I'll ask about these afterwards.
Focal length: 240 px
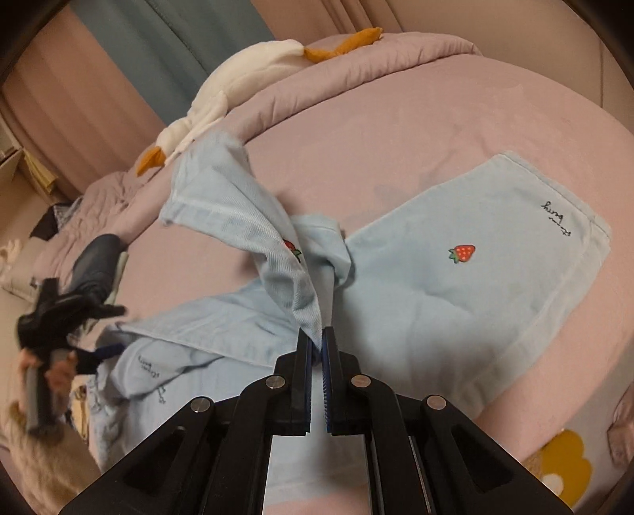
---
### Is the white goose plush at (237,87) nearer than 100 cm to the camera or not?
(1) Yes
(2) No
(1) Yes

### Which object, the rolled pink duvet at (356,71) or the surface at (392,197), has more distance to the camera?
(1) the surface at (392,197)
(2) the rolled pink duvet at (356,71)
(2) the rolled pink duvet at (356,71)

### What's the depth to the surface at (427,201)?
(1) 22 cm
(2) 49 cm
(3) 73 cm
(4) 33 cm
(1) 22 cm

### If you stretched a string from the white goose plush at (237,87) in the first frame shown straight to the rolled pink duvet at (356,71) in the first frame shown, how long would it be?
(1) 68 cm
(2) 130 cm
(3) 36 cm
(3) 36 cm

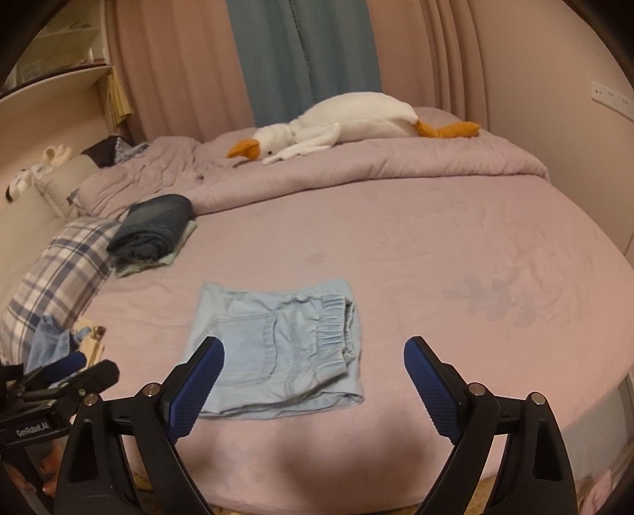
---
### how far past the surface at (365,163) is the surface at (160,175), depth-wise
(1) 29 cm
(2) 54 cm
(1) 29 cm

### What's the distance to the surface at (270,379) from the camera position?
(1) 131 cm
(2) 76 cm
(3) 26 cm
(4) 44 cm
(3) 26 cm

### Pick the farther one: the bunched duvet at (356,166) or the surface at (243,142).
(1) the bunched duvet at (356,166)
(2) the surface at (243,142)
(2) the surface at (243,142)

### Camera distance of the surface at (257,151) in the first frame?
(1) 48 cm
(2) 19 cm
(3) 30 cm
(1) 48 cm

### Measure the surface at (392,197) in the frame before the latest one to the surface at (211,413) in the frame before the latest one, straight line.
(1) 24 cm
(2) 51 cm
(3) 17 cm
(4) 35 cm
(1) 24 cm

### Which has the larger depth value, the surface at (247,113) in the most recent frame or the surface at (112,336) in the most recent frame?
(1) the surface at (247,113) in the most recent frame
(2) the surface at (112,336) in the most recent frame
(1) the surface at (247,113) in the most recent frame

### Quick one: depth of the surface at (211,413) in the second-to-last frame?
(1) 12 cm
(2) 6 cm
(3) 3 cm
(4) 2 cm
(2) 6 cm

